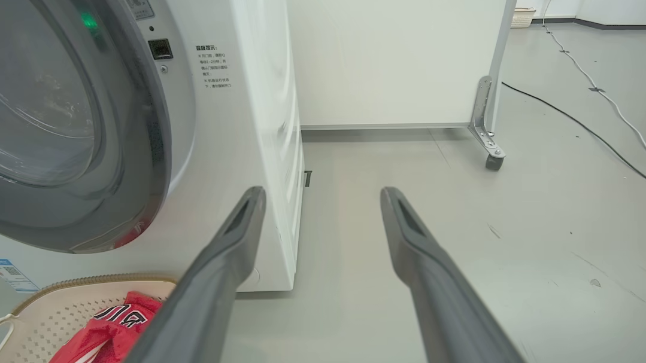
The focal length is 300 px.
**If you measured from the camera, would the washing machine at (239, 133) or the spot at (608, 356) be closer?**
The washing machine at (239, 133).

**ok so the spot at (87, 76) and the basket at (32, 338), which one is further away from the camera in this shot**
The basket at (32, 338).

**What's the camera depth reading for the spot at (48, 118)? Give it in inches.**
About 14.7 inches.

